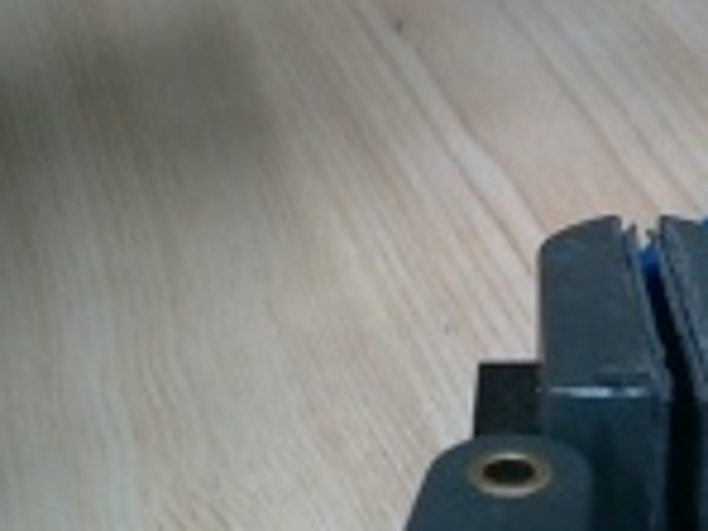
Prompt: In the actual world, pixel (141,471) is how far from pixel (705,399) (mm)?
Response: 99 mm

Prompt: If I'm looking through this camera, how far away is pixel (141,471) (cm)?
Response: 15.4 cm

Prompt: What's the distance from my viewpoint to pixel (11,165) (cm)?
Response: 19.3 cm

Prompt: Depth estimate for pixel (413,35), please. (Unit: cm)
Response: 19.2 cm

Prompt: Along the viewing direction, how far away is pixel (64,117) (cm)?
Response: 19.7 cm

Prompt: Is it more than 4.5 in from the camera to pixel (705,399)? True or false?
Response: False

